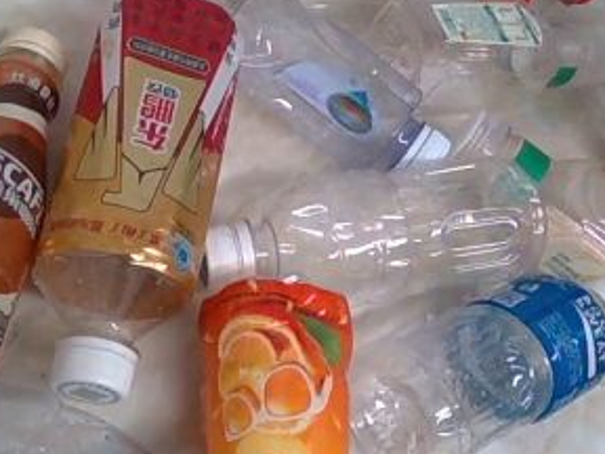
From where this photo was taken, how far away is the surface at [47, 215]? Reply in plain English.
From the viewpoint of this photo, the surface at [47, 215] is 321 mm away.

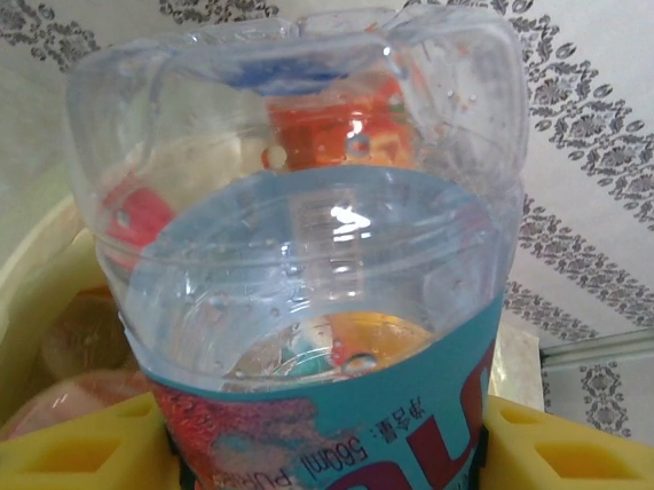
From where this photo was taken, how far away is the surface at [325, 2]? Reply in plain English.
From the viewpoint of this photo, the surface at [325, 2] is 358 mm away.

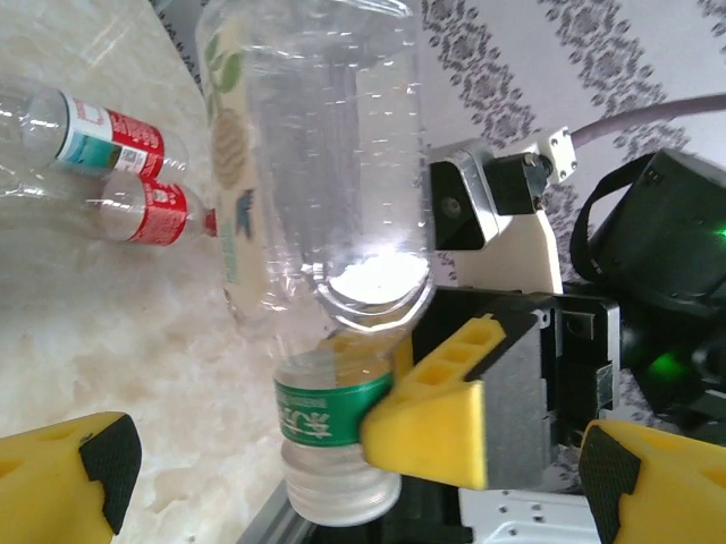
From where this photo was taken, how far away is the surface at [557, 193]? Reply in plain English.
From the viewpoint of this photo, the surface at [557, 193] is 593 mm away.

